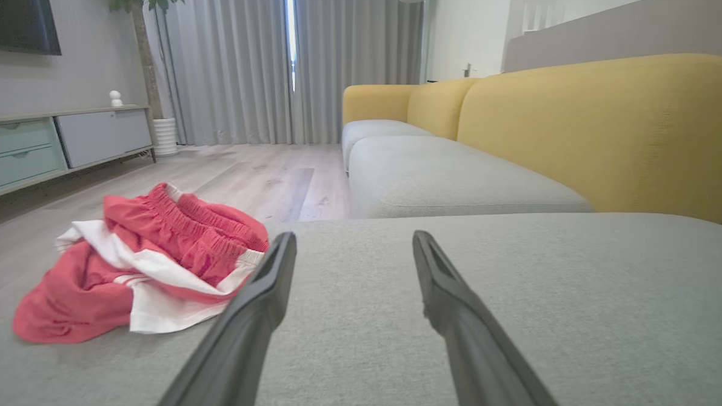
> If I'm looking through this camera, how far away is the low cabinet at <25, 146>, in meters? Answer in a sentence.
That's 1.45 m.
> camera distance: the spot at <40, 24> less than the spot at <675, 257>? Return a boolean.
false
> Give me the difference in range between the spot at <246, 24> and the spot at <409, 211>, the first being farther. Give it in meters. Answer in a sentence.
My estimate is 2.59 m.
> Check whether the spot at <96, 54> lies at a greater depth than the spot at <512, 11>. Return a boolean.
true
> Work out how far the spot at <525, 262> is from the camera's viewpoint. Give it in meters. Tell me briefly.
0.34 m or so.
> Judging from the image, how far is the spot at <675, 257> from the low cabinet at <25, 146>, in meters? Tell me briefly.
Somewhere around 2.45 m.
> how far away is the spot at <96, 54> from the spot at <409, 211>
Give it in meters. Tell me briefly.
Just about 3.08 m.
